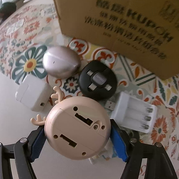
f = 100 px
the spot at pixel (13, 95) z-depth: 13.4 cm.
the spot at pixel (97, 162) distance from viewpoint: 11.6 cm.
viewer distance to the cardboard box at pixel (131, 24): 9.2 cm.
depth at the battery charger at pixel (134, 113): 12.9 cm.
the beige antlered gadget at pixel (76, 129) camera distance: 8.1 cm.
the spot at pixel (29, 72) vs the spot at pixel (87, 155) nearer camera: The spot at pixel (87, 155).
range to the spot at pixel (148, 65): 14.9 cm.
